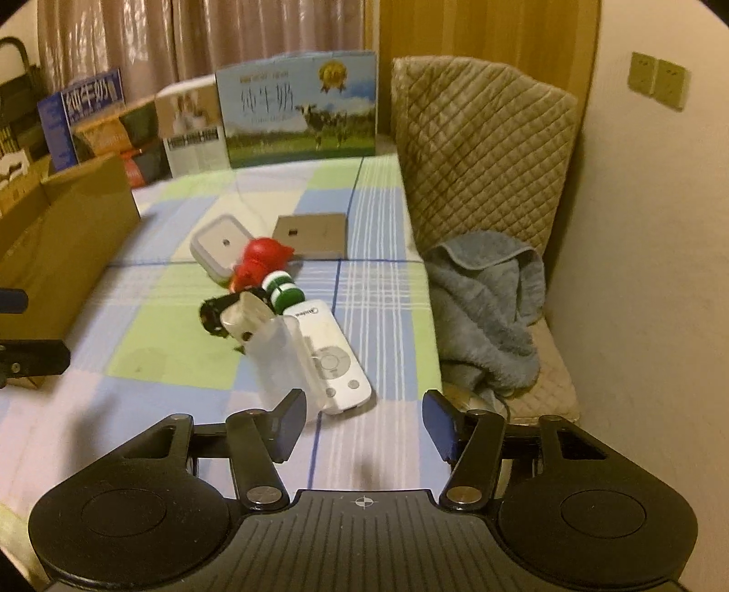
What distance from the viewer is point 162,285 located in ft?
1.16

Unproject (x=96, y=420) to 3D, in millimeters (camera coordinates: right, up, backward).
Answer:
(-240, -94, -225)

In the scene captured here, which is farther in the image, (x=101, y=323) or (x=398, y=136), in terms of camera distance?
(x=398, y=136)

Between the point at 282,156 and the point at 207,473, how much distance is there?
1.782 feet

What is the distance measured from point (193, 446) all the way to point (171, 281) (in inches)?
13.47

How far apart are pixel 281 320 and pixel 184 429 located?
0.18 meters

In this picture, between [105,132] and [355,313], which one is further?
[105,132]

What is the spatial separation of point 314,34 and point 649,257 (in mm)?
1428

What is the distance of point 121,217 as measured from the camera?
1.345 ft

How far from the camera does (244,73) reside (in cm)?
44.1

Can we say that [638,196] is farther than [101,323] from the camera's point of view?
Yes

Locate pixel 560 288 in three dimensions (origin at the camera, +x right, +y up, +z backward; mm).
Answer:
(535, 72, -821)

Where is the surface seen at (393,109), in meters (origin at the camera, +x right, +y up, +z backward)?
(0.059, 0.416, -0.597)

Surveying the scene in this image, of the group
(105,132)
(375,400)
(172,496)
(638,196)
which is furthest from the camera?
(638,196)

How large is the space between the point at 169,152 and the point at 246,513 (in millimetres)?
693

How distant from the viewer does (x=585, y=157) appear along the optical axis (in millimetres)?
633

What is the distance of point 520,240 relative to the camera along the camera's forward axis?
2.320 feet

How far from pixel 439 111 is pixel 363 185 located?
274 mm

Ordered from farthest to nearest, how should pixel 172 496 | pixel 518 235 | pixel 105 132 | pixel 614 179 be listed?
pixel 518 235 > pixel 614 179 > pixel 105 132 > pixel 172 496

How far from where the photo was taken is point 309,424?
23.8 cm

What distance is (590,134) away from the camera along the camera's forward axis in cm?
59.3

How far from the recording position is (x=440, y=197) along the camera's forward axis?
0.71m

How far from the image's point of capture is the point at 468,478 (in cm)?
6.3
